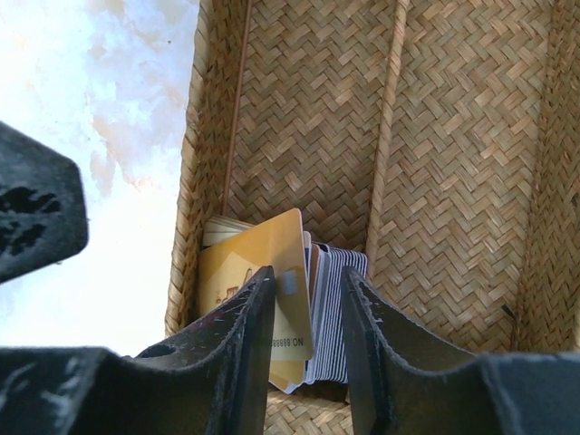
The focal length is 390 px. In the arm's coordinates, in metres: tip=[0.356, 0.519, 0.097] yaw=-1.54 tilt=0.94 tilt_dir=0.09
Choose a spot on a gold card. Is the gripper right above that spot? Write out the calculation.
Gold card: pixel (269, 245)
Spot straight below the gripper: (308, 274)
Gap right in the image ~ -0.017 m
Gap up in the image ~ 0.011 m
Image right, in the arm's axes = (cos(yaw), sin(yaw)) = (cos(-1.54), sin(-1.54)) = (0.031, -1.000)
Image up, in the arm's axes = (-sin(yaw), cos(yaw)) = (1.000, 0.031)
Move = gap right * image right + gap up * image up = -0.017 * (0.031, -1.000) + 0.011 * (1.000, 0.031) = (0.010, 0.017) m
Target = tip + move = (0.356, 0.519) + (0.010, 0.017) = (0.366, 0.536) m
Length of the move = sqrt(0.010**2 + 0.017**2) = 0.01972 m
Lined up (within 0.02 m)? 0.01972 < 0.02, so yes
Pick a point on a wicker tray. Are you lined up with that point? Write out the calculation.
Wicker tray: pixel (472, 129)
Spot straight below the gripper: (308, 274)
Gap right in the image ~ 0.084 m
Gap up in the image ~ 0.076 m
Image right, in the arm's axes = (cos(yaw), sin(yaw)) = (cos(-1.54), sin(-1.54)) = (0.031, -1.000)
Image up, in the arm's axes = (-sin(yaw), cos(yaw)) = (1.000, 0.031)
Move = gap right * image right + gap up * image up = 0.084 * (0.031, -1.000) + 0.076 * (1.000, 0.031) = (0.079, -0.082) m
Target = tip + move = (0.356, 0.519) + (0.079, -0.082) = (0.435, 0.437) m
Length of the move = sqrt(0.079**2 + (-0.082)**2) = 0.114 m
Lined up (within 0.02 m)? 0.114 >= 0.02, so no
